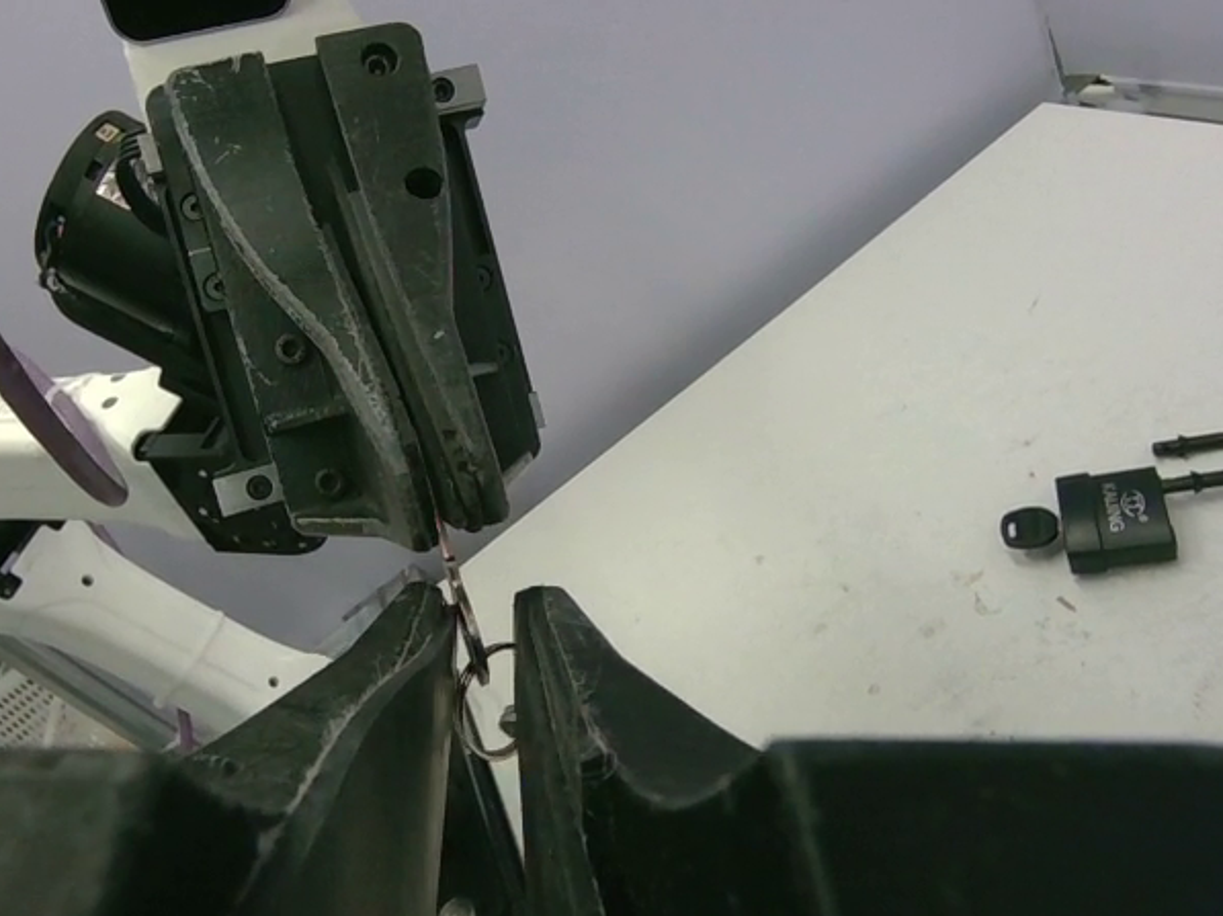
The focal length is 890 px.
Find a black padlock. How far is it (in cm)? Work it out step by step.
Pixel: (1111, 527)
Edge pixels: (1132, 471), (1164, 559)
Size in pixels = √((1164 − 1132)² + (559 − 471)²) = 94 px
Actual size ≈ 5.0 cm
Distance = focal length × actual size / size in pixels = 890 × 5.0 / 94 = 47.3 cm
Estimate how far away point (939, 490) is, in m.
0.57
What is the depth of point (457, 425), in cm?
13.5
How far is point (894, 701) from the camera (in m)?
0.50
